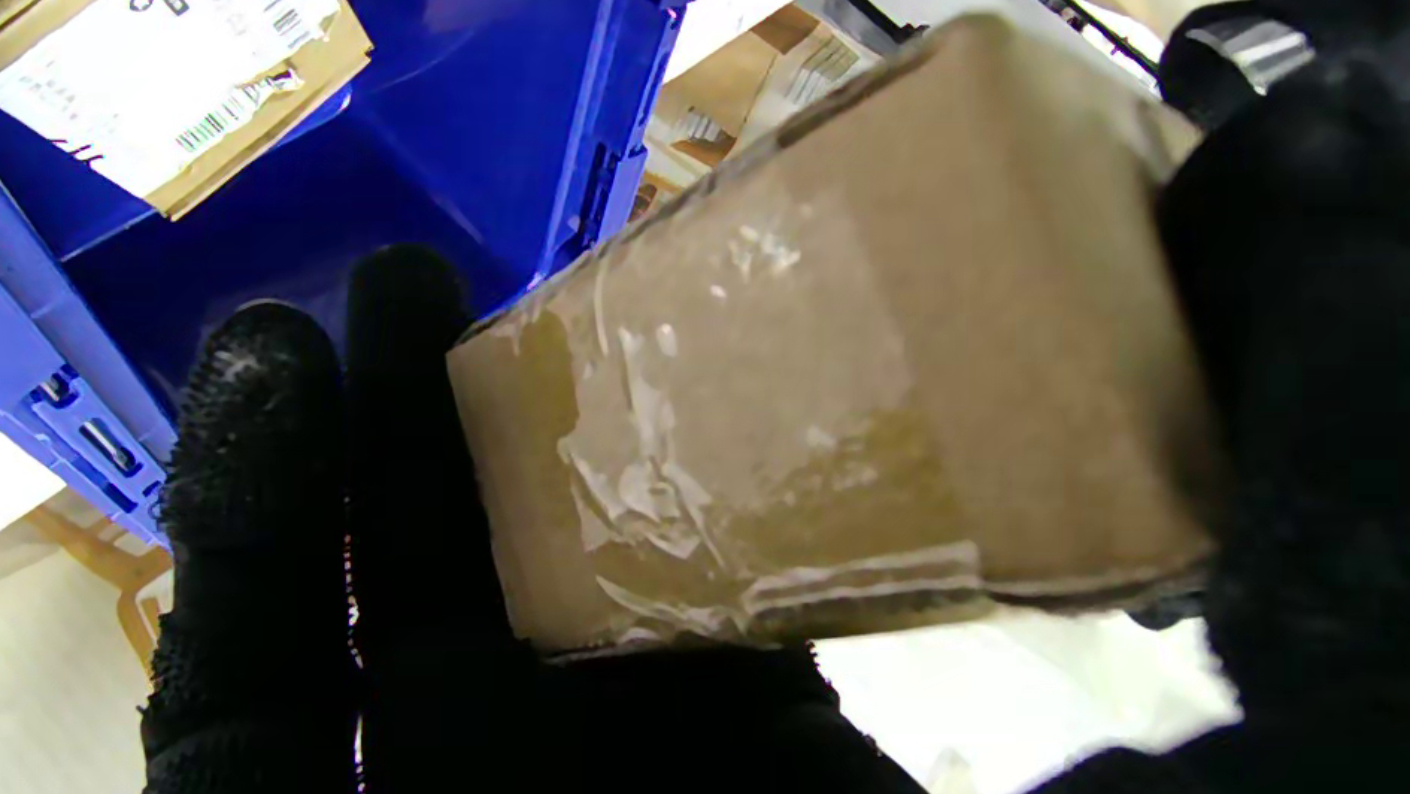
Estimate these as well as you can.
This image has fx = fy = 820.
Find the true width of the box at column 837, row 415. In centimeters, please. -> It measures about 5 cm.
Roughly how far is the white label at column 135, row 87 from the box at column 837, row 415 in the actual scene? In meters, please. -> ~0.28 m
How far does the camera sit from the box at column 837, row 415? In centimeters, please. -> Its depth is about 7 cm.
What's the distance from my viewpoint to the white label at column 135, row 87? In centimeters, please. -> It's roughly 26 cm from the lens.
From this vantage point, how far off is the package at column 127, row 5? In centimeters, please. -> Depth: 24 cm.
